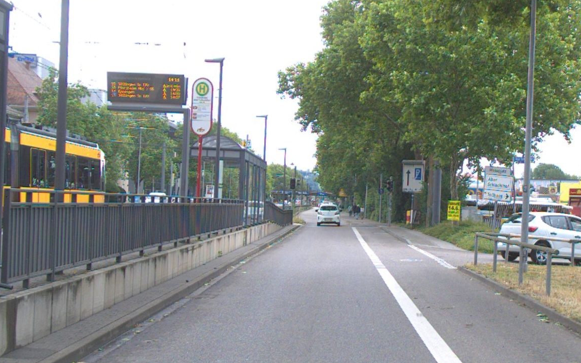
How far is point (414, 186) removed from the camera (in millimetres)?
52554

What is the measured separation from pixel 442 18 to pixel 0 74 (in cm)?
1248

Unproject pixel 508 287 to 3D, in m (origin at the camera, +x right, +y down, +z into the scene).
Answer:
(3.89, 1.81, 14.30)

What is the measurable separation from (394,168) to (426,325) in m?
51.0

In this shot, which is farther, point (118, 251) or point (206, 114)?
point (206, 114)

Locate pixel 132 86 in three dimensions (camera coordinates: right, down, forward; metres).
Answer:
(-3.35, -1.93, 17.82)

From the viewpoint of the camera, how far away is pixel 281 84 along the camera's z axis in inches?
2198

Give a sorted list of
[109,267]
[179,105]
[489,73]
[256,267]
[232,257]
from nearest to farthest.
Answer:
[109,267] < [179,105] < [256,267] < [232,257] < [489,73]

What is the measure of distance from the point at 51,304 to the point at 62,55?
2879 mm

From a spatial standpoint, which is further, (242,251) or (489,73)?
(489,73)

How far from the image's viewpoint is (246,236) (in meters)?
27.1

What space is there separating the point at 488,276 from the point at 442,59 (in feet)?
65.3

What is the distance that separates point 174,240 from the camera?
15902mm

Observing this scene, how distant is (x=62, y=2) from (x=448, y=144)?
90.7 ft

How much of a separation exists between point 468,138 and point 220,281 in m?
21.5

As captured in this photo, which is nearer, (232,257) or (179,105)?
(179,105)

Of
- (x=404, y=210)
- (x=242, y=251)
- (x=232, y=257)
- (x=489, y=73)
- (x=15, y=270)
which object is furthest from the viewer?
(x=404, y=210)

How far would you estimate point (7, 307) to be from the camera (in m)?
7.49

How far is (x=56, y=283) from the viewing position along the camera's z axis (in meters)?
9.05

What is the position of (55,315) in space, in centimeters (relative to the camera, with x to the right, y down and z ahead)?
(-246, 135, 877)

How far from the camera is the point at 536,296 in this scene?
12.8 m

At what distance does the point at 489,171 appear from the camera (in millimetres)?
34816

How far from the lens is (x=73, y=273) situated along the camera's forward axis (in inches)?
397
